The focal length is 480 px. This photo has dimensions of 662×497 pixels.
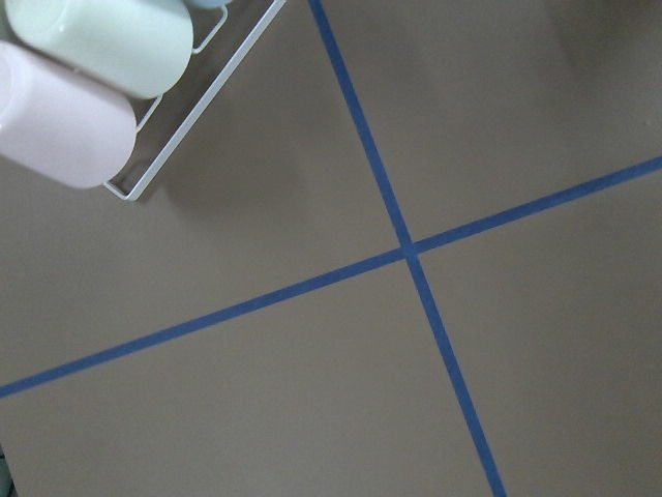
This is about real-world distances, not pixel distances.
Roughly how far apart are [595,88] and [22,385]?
56.9cm

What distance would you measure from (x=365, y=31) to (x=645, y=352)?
0.354m

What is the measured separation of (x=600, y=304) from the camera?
1.286 feet

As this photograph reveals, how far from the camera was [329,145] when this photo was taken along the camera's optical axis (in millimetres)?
417

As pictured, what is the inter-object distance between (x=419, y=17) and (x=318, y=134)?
0.131 m

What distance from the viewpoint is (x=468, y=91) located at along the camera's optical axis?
405 millimetres

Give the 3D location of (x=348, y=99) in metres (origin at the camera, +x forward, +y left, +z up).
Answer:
(0.415, -0.014, 0.131)

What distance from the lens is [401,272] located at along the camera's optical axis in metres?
0.409

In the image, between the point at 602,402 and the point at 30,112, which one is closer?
the point at 30,112

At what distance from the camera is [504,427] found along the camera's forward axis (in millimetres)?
399

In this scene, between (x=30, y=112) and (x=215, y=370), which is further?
(x=215, y=370)

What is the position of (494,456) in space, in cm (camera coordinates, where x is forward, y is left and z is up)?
(40.0, -13.6, -17.0)

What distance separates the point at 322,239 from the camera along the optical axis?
0.417 m

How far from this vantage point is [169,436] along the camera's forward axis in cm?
43.0

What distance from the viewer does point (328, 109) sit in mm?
417

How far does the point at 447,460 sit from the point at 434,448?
1.4 cm

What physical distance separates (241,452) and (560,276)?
1.019 ft

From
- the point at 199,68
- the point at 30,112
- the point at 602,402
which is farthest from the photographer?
the point at 199,68

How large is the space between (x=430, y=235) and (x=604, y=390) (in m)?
0.189

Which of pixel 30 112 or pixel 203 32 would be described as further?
pixel 203 32

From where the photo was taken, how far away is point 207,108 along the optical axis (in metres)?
0.428

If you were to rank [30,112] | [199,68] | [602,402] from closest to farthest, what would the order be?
[30,112]
[602,402]
[199,68]

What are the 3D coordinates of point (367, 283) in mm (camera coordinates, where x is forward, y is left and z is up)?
(412, -31, -27)
